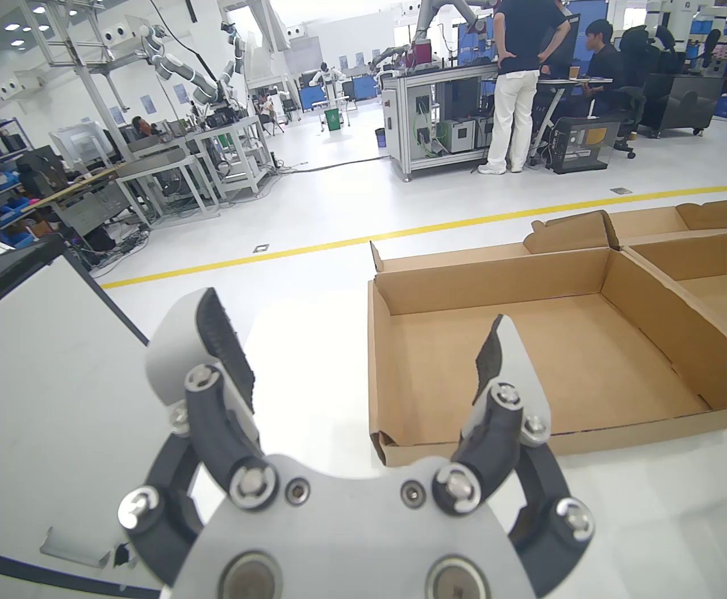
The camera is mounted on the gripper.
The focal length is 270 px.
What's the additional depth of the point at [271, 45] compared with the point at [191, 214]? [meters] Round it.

The depth gap between the point at [191, 214] and the farther point at [271, 45] is 1.7 m.

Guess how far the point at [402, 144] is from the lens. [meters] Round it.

In camera coordinates, the point at [402, 144] has a depth of 2.7 m.

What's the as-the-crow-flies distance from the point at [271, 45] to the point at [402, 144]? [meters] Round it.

The 3D distance between the point at [271, 45] and the point at [402, 144] comes to 4.7 m.

